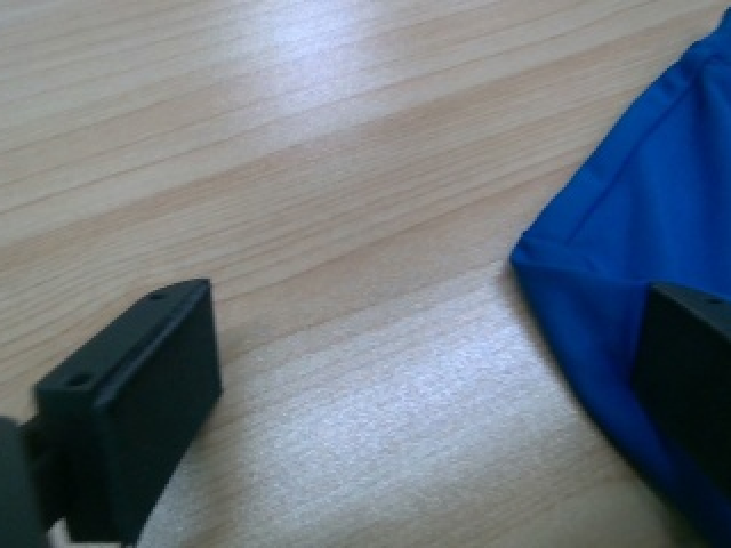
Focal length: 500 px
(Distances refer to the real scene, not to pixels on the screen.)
Tell me how far it is between the spot at (302, 202) and the spot at (592, 186). Tell me briefly.
Answer: 3 inches
If I drew a straight line from the spot at (467, 126) to the spot at (115, 291), how long would it be? Tell me briefly.
Answer: Around 4 inches.
Estimate how far the spot at (320, 339) lies from the spot at (499, 252) in the physical scene. Tell me briefly.
Answer: Just about 2 inches.
please estimate depth for the spot at (592, 186)
Tell me briefly.
Answer: Approximately 5 inches.
From the viewpoint of this shot, is the spot at (499, 252) under 9 inches away?
Answer: Yep
Is the separation between the spot at (318, 325) and the camera under 2.7 inches?
Answer: Nope
